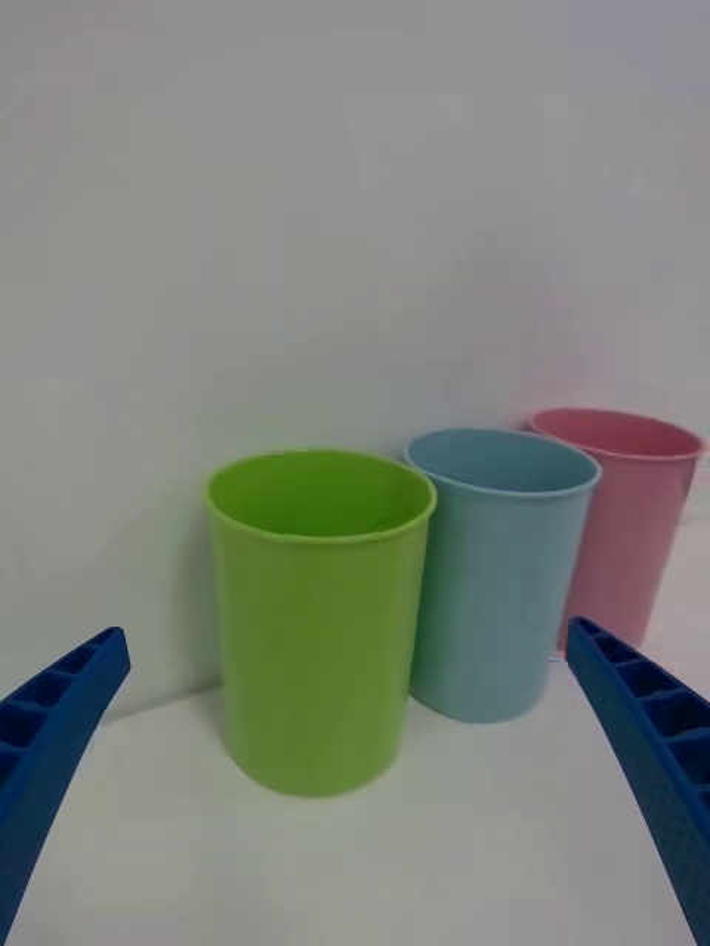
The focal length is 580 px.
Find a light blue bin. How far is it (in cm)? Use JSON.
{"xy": [506, 529], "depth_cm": 43.0}
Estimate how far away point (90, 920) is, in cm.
34.9
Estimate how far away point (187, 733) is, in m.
0.48
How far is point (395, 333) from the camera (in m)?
0.51
